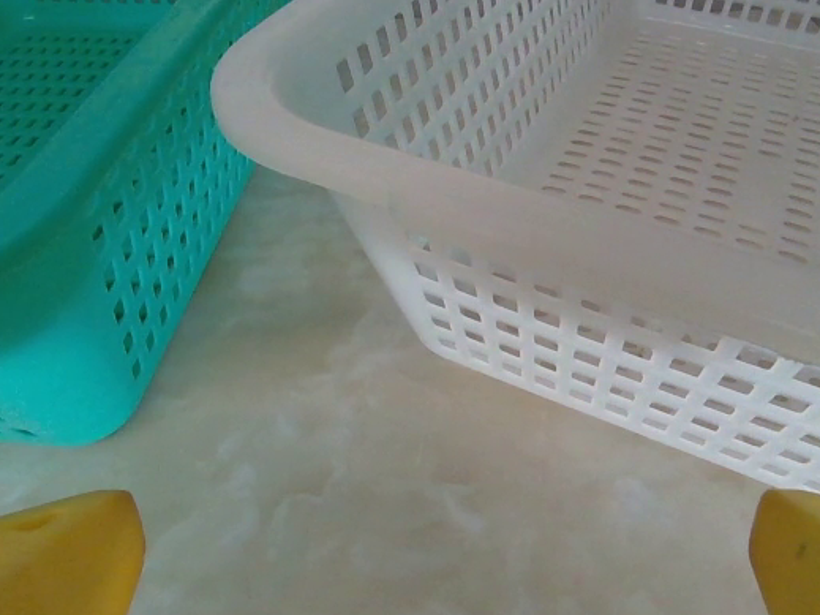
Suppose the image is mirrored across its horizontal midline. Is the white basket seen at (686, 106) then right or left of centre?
right
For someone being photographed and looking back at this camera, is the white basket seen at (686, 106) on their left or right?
left
